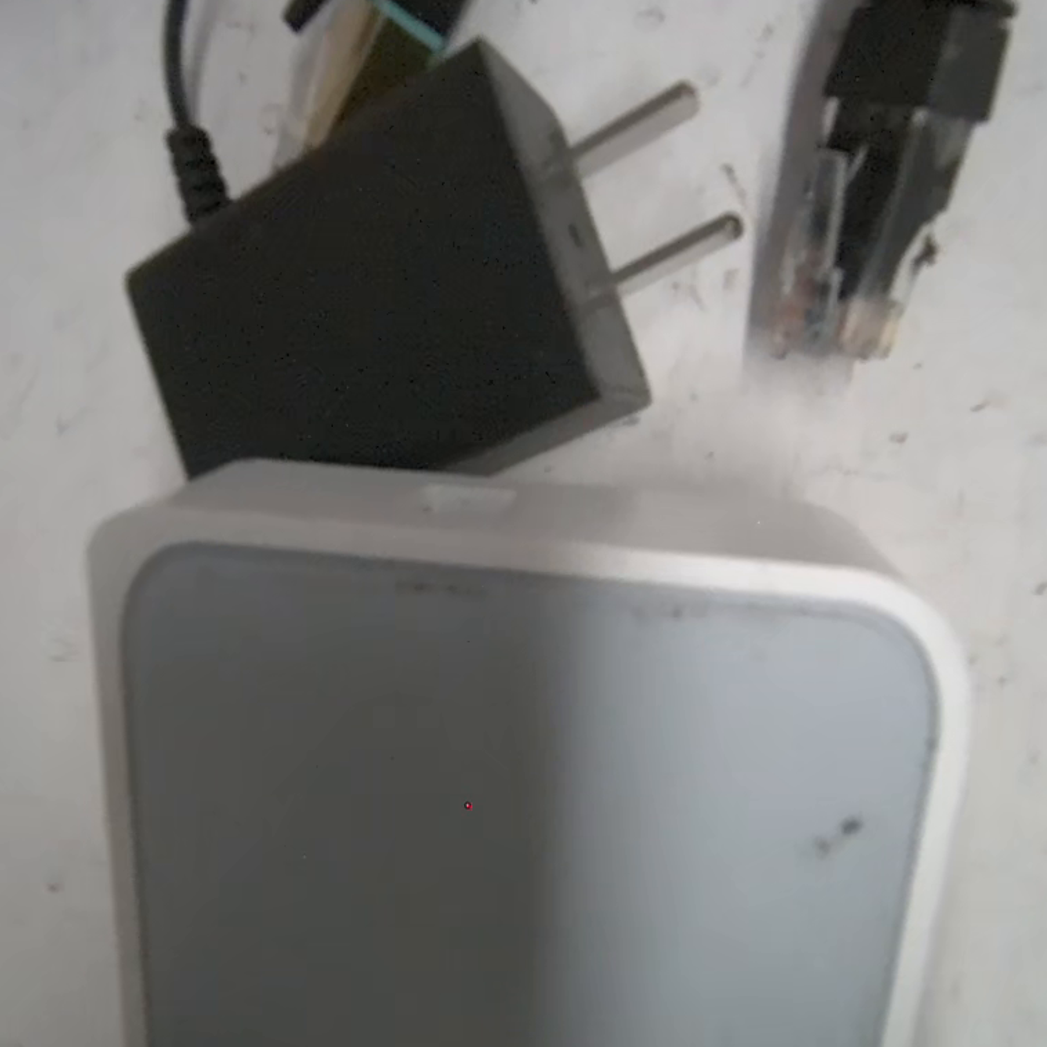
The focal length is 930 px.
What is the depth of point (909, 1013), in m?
0.07
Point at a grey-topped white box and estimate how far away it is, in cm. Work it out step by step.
Pixel: (520, 927)
Opposite edges: (120, 948), (930, 948)
Span in pixels = 930 - 120 = 810 px
Physical span: about 6.9 cm
Depth = focal length * physical span / span in pixels = 930 * 6.9 / 810 = 7.9 cm
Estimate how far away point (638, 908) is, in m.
0.07
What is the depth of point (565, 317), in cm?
8.9
